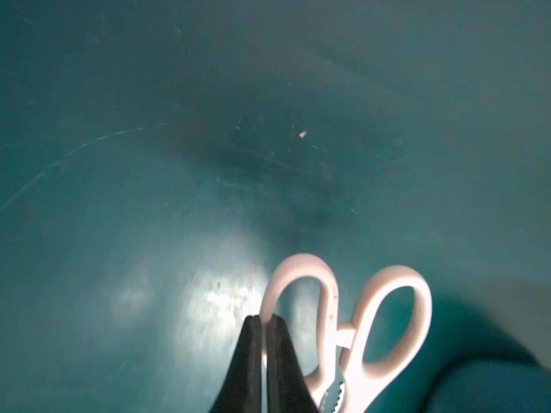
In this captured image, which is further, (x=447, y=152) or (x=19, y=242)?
(x=447, y=152)

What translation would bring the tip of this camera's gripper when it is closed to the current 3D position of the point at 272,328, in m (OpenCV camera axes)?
(0.003, -0.007, -0.011)

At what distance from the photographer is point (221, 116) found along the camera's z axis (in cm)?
12.2

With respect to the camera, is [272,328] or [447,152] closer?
[272,328]

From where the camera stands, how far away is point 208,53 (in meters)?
0.114

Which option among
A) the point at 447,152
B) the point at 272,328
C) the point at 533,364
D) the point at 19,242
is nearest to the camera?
the point at 272,328

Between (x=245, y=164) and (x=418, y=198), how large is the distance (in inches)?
4.46

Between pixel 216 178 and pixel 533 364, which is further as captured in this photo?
pixel 533 364

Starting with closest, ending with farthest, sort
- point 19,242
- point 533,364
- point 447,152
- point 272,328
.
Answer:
point 272,328 < point 19,242 < point 447,152 < point 533,364

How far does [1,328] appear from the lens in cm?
13.1

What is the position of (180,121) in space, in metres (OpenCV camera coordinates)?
(-0.050, -0.042, 0.119)

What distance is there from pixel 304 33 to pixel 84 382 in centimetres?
24.1

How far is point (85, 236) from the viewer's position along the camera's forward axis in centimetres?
12.6

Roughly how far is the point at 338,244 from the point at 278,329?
0.081 metres

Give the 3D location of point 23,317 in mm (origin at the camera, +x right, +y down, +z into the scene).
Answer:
(-149, 62, 131)

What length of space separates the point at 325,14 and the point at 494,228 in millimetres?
175

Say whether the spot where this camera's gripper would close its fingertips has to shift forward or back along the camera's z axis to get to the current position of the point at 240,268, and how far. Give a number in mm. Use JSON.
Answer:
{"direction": "forward", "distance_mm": 50}

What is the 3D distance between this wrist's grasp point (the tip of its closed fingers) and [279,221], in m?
0.061

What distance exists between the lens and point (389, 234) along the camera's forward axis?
0.157 metres

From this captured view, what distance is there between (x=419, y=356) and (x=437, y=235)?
9.6 centimetres

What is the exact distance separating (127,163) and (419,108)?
16.8cm

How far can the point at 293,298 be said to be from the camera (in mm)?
156

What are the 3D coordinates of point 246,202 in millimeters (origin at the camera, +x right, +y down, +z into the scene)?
(-18, -3, 136)

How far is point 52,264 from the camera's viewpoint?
0.415ft

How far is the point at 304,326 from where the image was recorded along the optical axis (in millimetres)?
164

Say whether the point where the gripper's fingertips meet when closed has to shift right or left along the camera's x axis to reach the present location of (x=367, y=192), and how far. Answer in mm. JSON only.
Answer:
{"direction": "right", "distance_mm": 61}

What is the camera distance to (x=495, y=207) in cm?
16.5
